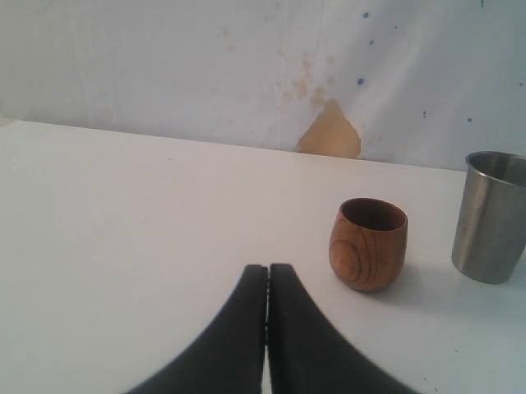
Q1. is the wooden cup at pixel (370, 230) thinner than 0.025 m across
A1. no

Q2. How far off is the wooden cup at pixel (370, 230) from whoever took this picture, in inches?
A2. ~11.9 in

